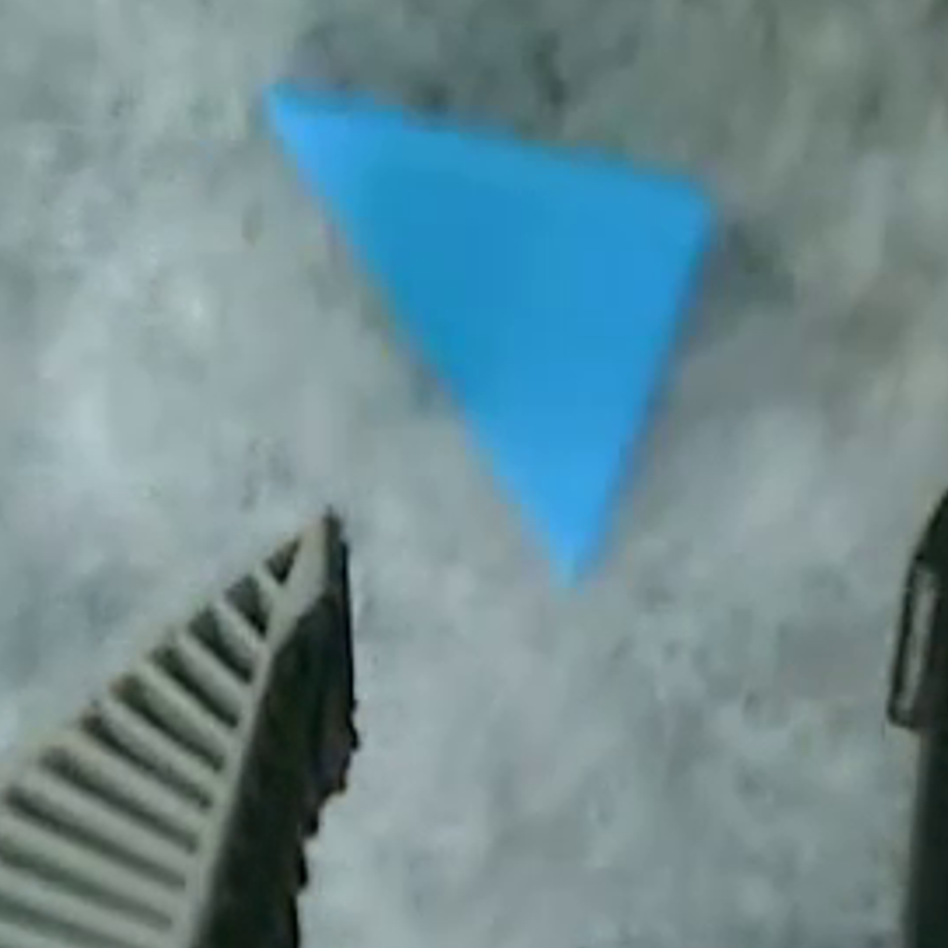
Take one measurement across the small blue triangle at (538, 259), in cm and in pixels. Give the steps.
True size ≈ 2.5 cm
Edge pixels: (413, 340), (666, 177)
Size in pixels = √((666 - 413)² + (340 - 177)²) = 301 px
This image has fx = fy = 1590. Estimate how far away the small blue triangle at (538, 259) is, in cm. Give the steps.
Distance from the camera = focal length · true size / size in pixels = 1590 · 2.5 / 301 = 13.2 cm
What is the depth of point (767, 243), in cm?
12.9
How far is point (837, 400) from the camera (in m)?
0.13
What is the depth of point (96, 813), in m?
0.09
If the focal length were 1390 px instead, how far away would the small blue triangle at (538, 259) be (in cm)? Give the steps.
Distance from the camera = focal length · true size / size in pixels = 1390 · 2.5 / 301 = 11.5 cm
